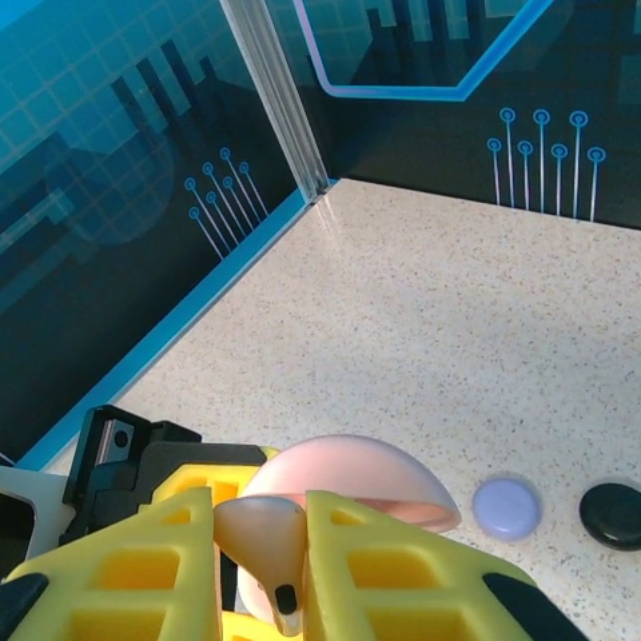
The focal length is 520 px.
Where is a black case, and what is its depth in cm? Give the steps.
Location: (620, 516)
Endpoints: (604, 544), (635, 490)
Apparent size = √((635 − 604)² + (544 − 490)²) = 62 px
True size ≈ 4.8 cm
Distance from the camera = focal length × true size ÷ apparent size = 520 × 4.8 ÷ 62 = 40.3 cm
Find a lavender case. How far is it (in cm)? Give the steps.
Location: (506, 508)
Endpoints: (506, 476), (506, 541)
Apparent size = 541 − 476 = 65 px
True size ≈ 5.1 cm
Distance from the camera = focal length × true size ÷ apparent size = 520 × 5.1 ÷ 65 = 40.8 cm
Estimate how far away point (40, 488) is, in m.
0.162
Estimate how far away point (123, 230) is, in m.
0.717
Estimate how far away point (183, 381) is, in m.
0.681
